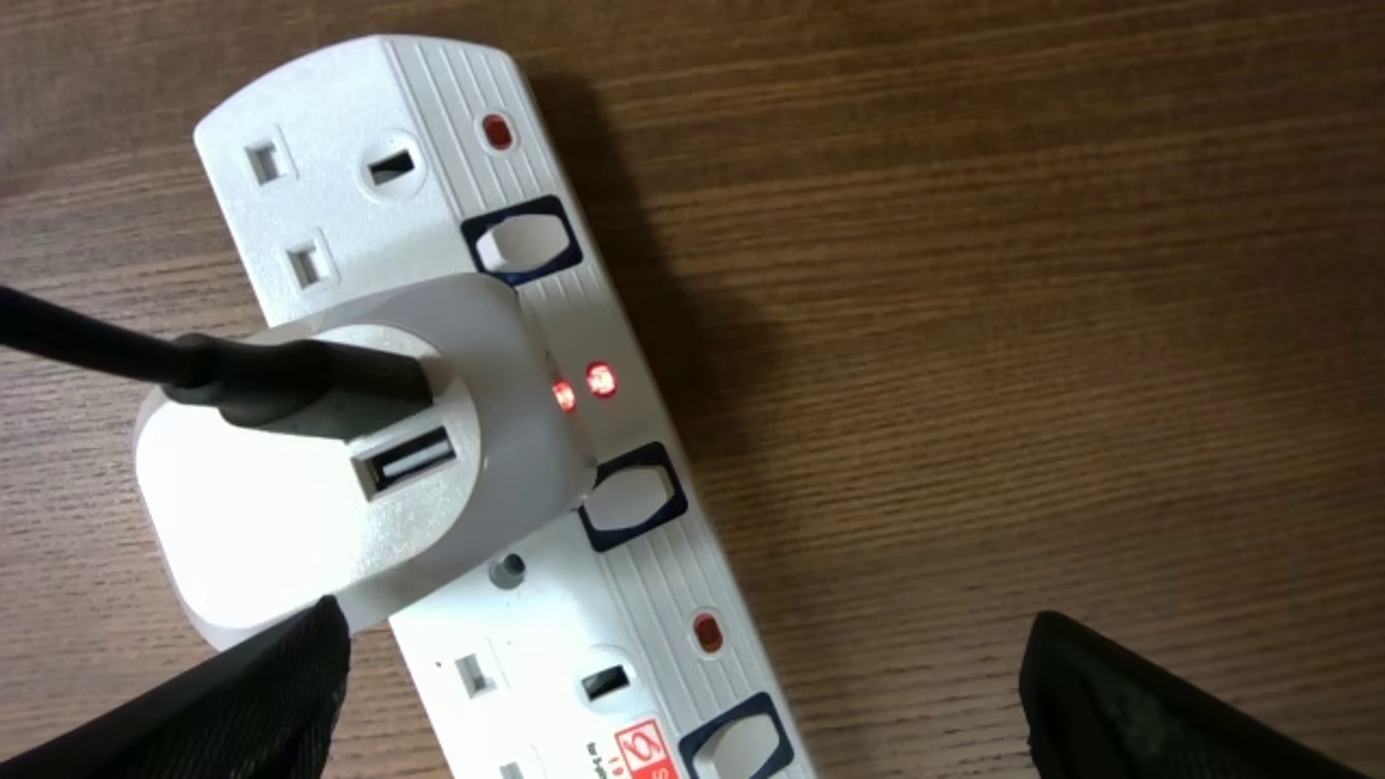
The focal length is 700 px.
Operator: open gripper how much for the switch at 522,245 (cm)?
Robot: Just about 1.1 cm.
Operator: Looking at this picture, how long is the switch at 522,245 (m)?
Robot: My estimate is 0.018 m.
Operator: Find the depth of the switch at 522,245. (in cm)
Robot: 13.8 cm.
